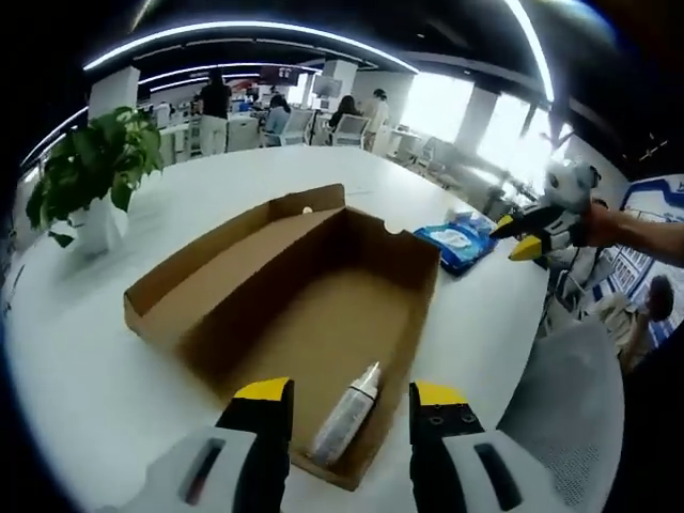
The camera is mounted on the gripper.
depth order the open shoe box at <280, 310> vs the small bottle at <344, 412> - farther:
open shoe box
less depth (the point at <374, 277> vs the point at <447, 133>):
point at <374, 277>
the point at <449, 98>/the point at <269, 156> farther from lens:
point at <449, 98>
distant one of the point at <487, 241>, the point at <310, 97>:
point at <310, 97>
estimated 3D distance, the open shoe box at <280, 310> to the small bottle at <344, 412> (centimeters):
14.3
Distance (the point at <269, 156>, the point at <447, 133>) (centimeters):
413.1
